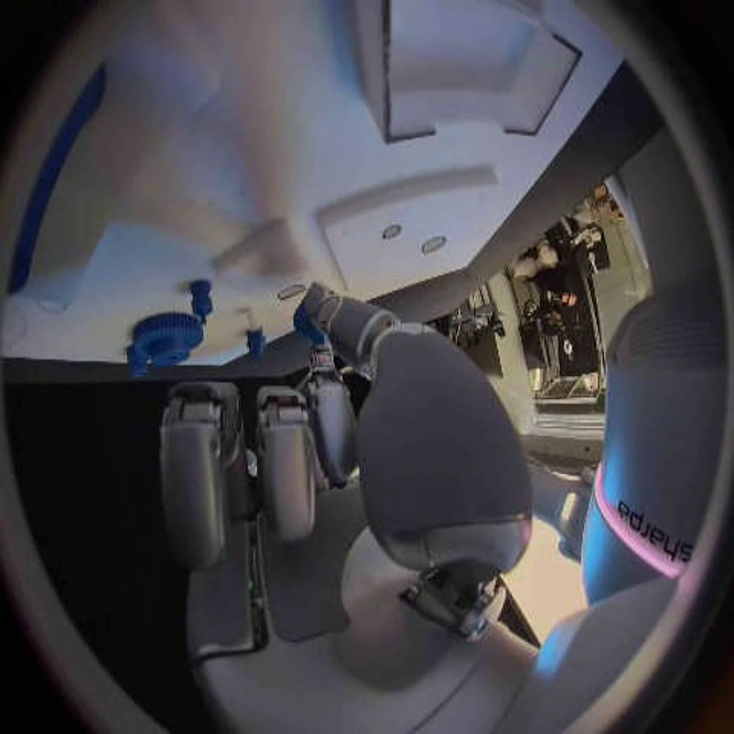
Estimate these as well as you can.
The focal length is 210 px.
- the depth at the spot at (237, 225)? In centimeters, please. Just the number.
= 8.4
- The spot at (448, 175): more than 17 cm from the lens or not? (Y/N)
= N
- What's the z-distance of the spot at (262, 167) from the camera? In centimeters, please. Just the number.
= 6.3
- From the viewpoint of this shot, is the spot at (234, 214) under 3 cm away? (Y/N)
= N
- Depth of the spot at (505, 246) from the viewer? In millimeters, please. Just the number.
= 221
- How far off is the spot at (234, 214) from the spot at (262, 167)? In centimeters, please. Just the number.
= 2.6
